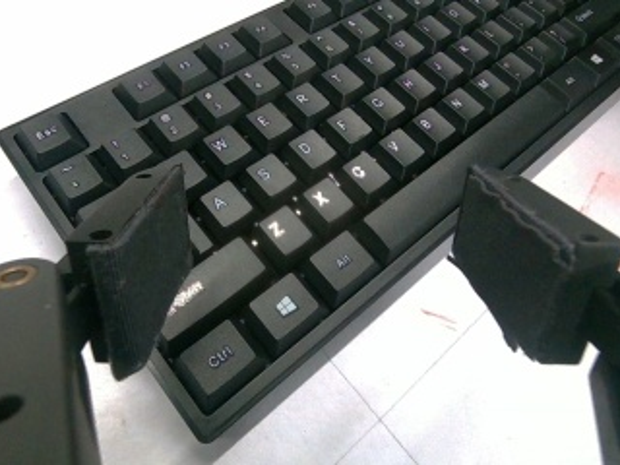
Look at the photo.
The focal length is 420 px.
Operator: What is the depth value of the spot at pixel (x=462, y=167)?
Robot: 15.9 centimeters
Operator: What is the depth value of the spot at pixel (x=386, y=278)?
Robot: 13.7 centimeters
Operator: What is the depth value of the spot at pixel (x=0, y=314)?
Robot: 6.2 centimeters
